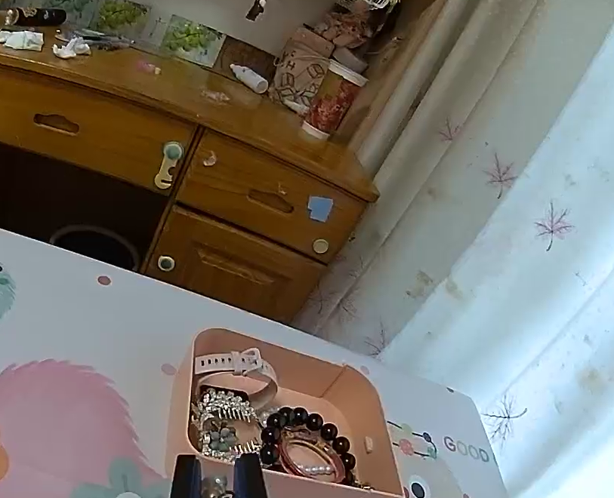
- How far away does pixel (x=141, y=47) sit from the point where this was shot, in m? Leave out the unit.
= 1.078
- Can you measure pixel (x=504, y=29) to pixel (x=141, y=47), in m? Leave out the unit.
= 0.852
- Pixel (x=165, y=102) from pixel (x=538, y=74), distance, in m? Leave out the unit.
= 0.591
- Figure out the depth difference between pixel (x=337, y=90) and the closer pixel (x=504, y=29)
In m, please. Leave out the unit.
= 0.278
- What depth does the camera see pixel (x=114, y=343) at, in m? Leave out the unit.
= 0.352
- i need the depth for pixel (x=36, y=176)
In m, please. Leave out the unit.
= 1.123
